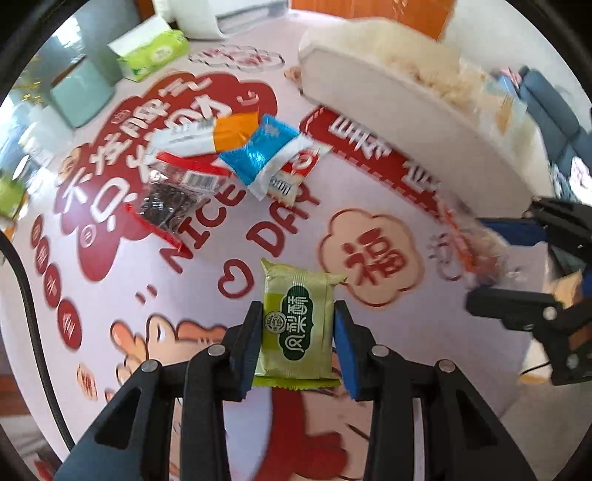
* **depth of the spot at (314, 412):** 14.0cm.
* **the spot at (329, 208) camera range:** 18.7cm.
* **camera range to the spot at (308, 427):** 13.6cm.
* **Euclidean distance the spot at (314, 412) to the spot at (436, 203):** 21.9cm.
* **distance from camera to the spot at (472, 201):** 17.7cm.
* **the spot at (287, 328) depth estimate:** 10.9cm.
